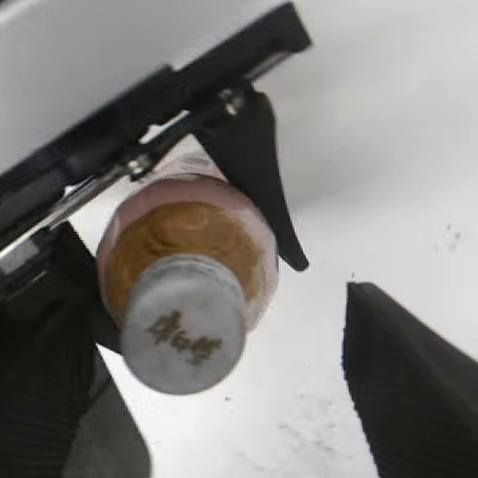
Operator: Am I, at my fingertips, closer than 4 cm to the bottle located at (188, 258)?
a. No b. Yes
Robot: b
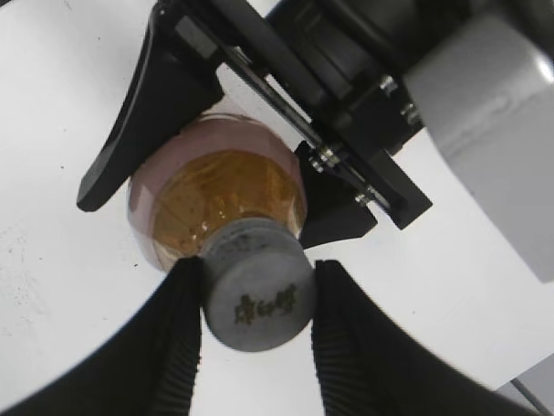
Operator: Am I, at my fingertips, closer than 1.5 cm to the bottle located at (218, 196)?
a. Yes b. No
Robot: b
